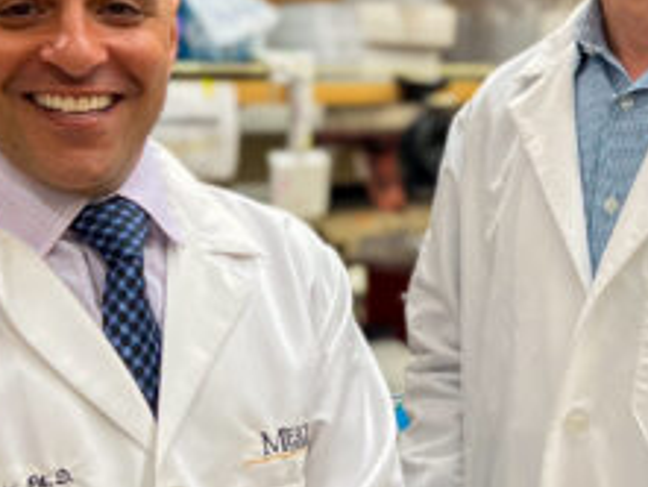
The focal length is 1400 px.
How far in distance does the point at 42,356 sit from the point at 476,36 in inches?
67.3

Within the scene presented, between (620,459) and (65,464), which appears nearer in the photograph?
(65,464)

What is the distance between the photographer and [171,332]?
1183 mm

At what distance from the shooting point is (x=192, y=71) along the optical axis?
2.11m

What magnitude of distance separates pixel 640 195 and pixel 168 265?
18.3 inches

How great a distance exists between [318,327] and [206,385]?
147mm

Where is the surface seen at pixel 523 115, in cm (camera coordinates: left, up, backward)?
(-21, 13, -147)

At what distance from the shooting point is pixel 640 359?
1.34m

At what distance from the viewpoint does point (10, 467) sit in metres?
1.10

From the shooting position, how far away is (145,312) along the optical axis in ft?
3.95

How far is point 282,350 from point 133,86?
27cm

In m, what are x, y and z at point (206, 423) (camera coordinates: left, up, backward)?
(0.10, -0.15, -1.17)

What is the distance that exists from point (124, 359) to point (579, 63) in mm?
611

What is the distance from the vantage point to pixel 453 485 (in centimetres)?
150

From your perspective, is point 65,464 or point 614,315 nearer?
point 65,464

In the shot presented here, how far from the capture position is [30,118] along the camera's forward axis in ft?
3.76

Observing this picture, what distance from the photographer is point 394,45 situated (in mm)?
2391

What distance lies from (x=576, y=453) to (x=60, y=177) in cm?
57

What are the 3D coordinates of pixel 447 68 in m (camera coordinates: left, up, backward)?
(-0.22, 0.31, -2.45)

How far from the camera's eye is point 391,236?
109 inches
